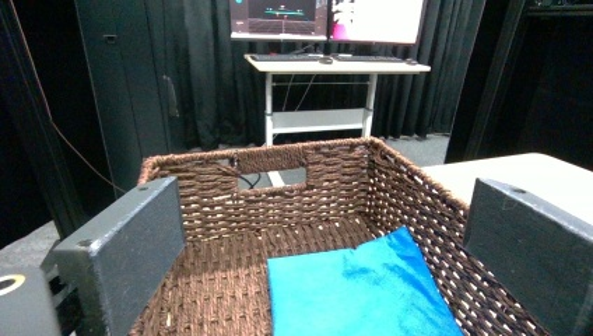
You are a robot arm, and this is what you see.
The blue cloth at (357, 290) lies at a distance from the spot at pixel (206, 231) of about 18 cm.
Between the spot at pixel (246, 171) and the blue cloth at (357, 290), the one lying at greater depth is the spot at pixel (246, 171).
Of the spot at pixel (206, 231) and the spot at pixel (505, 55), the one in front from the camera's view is the spot at pixel (206, 231).
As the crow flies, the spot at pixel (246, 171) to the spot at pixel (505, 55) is 165 cm.
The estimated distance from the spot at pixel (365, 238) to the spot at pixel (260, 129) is 206 cm.
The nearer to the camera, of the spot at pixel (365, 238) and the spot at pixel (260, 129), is the spot at pixel (365, 238).
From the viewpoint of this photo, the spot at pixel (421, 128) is 278 cm away.
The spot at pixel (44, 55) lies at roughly 104 cm from the camera.
